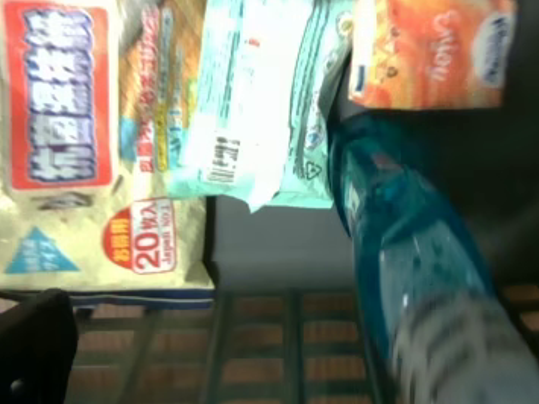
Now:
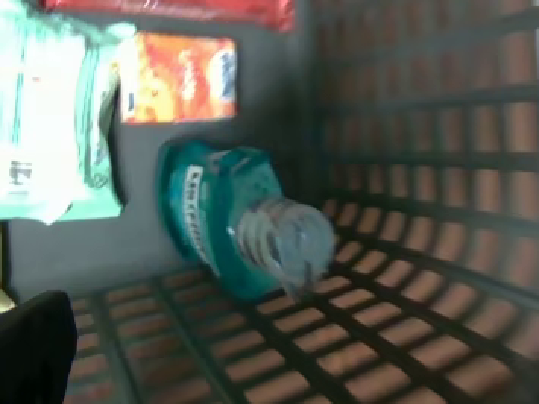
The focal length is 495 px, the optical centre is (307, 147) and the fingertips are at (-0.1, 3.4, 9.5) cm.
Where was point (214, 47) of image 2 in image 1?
[485, 9]
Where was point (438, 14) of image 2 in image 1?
out of view
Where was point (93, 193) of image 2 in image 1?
[303, 184]
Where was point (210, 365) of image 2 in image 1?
out of view
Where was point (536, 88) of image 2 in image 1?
out of view
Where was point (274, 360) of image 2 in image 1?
out of view
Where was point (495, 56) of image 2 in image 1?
out of view
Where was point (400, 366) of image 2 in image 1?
out of view
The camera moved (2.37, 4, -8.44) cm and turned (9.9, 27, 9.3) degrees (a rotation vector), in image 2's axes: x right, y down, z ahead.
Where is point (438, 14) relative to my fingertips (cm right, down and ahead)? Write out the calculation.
Same point in image 1: out of view, so can't triangulate
Depth by eye ≈ 28.1 cm
Right of the camera = (x − centre x) × depth ÷ focal length = (438 − 307) × 28.1 ÷ 495 = 7.4 cm
Down from the camera = (y − centre y) × depth ÷ focal length = (14 − 147) × 28.1 ÷ 495 = -7.6 cm
From the fingertips = (right, down, depth) − fingertips = (7.4, -7.6, 28.1) − (-0.1, 3.4, 9.5) = (7.5, -11.0, 18.6) cm
Between the fingers? no
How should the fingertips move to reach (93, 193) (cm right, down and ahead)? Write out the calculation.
Same point in image 1: (303, 184)
Lens distortion: small
Corrected for the turn = (303, 184) rotated by (-9.9, -27, -9.3) degrees = (61, 305)
Shift in y = 305 − 193 = 112 px
Pixels from centre = 305 − 147 = 158 px
Depth = (focal length × move down − pixels from centre × move ahead) ÷ shift = (495 × 4 − 158 × (-8.44)) ÷ 112 = (1980 − (-1333.52)) ÷ 112 = 3313.52 ÷ 112 = 29.6 cm
Right of the camera = (x − centre x) × depth ÷ focal length = (93 − 307) × 29.6 ÷ 495 = -12.8 cm
Down from the camera = (y − centre y) × depth ÷ focal length = (193 − 147) × 29.6 ÷ 495 = 2.8 cm
From the fingertips = (right, down, depth) − fingertips = (-12.8, 2.8, 29.6) − (-0.1, 3.4, 9.5) = (-12.7, -0.6, 20.1) cm
Between the fingers? no
